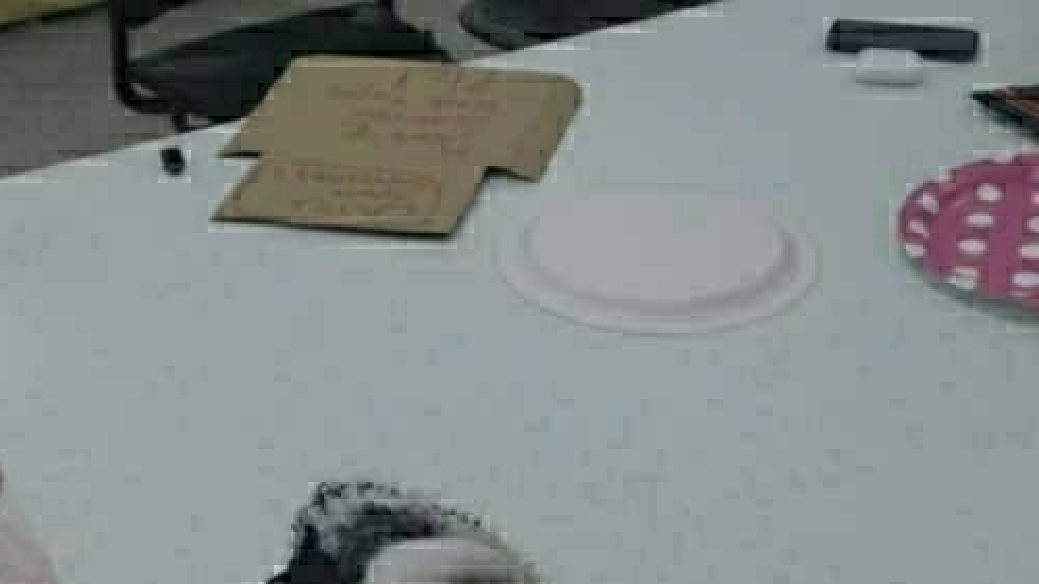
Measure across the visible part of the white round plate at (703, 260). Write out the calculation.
Actual size ≈ 20.8 cm
Endpoints: (497, 260), (815, 260)
Apparent size = 815 - 497 = 318 px
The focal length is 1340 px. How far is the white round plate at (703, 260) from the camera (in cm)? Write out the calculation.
Depth = focal length * actual size / apparent size = 1340 * 20.8 / 318 = 87.6 cm
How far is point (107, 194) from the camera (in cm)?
100.7
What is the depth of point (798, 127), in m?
1.043
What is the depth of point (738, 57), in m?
1.164
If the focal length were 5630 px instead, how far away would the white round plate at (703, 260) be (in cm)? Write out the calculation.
Depth = focal length * actual size / apparent size = 5630 * 20.8 / 318 = 368.3 cm
